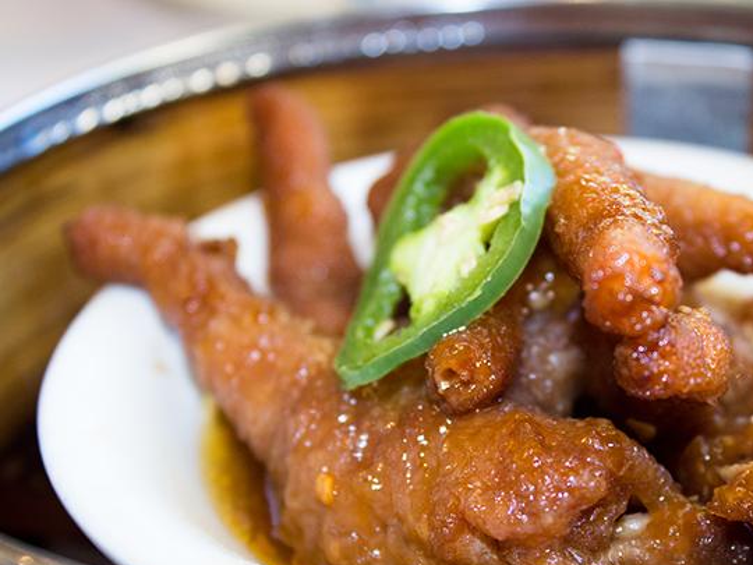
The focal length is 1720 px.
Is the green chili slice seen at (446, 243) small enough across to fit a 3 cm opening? Yes.
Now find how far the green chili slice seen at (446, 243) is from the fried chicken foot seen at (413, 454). ~2.7 cm.
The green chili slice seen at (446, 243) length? ~3.6 cm.
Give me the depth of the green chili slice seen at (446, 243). ~20.4 cm.
